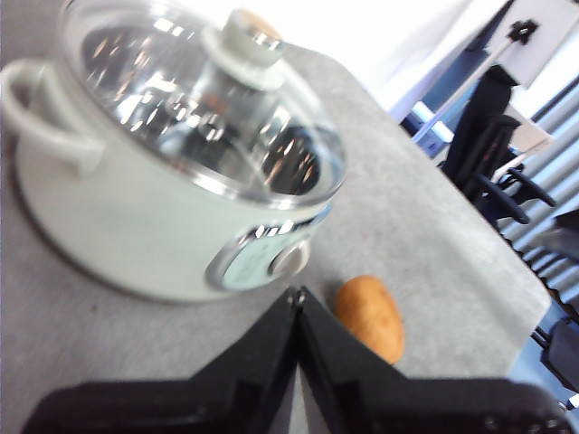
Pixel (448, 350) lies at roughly 20.4 in from the camera.
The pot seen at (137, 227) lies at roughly 10.6 in from the camera.
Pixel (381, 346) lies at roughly 15.9 in from the camera.
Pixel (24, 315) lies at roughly 10.9 in from the camera.
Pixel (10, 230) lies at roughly 12.2 in from the camera.
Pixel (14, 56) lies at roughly 17.1 in from the camera.
